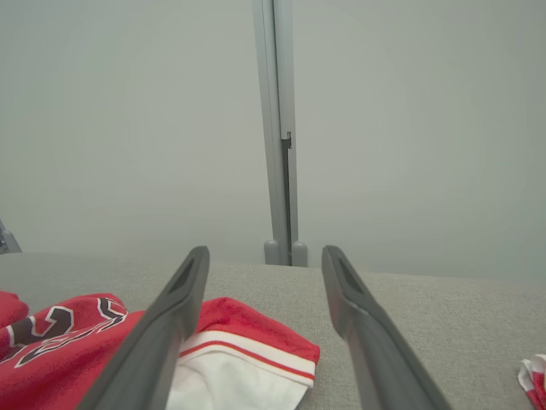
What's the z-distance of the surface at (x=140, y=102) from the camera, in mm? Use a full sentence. From the viewpoint of this photo, the surface at (x=140, y=102) is 664 mm away.
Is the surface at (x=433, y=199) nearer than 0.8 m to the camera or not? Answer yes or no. Yes
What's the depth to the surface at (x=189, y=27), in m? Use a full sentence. The surface at (x=189, y=27) has a depth from the camera of 0.582 m.
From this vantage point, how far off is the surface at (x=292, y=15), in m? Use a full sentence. The estimated depth of the surface at (x=292, y=15) from the camera is 0.537 m.
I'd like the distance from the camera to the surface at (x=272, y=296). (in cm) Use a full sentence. In camera coordinates, the surface at (x=272, y=296) has a depth of 31.7 cm.
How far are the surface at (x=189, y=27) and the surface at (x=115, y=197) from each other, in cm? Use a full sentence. The surface at (x=189, y=27) and the surface at (x=115, y=197) sit about 48.7 cm from each other.
